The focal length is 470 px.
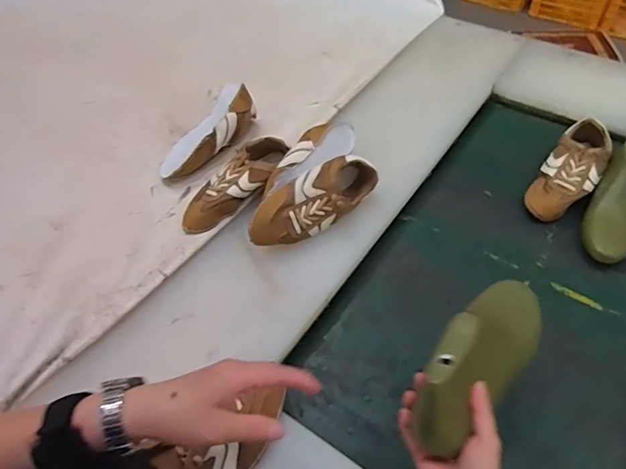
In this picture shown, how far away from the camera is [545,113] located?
1.01m

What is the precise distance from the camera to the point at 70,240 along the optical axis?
2.644 feet

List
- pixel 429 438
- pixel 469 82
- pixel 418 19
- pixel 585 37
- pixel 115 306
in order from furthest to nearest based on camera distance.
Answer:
pixel 585 37 > pixel 418 19 > pixel 469 82 > pixel 115 306 > pixel 429 438

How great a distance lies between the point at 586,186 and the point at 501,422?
469mm

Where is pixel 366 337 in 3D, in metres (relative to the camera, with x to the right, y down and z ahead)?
(0.082, 0.158, 0.710)

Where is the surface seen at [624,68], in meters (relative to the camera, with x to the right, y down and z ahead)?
(0.770, -0.409, 1.112)

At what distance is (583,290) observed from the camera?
74.2 cm

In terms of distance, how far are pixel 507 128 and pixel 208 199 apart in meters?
0.66

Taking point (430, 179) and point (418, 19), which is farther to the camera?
point (418, 19)

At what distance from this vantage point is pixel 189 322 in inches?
27.40

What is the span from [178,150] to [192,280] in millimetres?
283

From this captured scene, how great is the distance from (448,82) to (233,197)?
0.61 metres

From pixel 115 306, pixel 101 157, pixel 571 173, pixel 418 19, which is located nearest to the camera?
pixel 115 306

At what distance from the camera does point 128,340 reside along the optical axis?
2.215 feet

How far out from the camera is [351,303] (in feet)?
2.46

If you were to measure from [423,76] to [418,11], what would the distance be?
30.7cm

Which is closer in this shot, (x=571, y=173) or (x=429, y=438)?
(x=429, y=438)

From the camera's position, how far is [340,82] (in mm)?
1060

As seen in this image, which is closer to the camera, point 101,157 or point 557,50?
point 101,157

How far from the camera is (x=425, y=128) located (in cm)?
98.0

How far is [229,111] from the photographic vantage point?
88.9cm

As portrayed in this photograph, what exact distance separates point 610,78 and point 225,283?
1006 millimetres

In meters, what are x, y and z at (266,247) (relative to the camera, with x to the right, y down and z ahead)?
(-0.075, 0.021, 0.765)
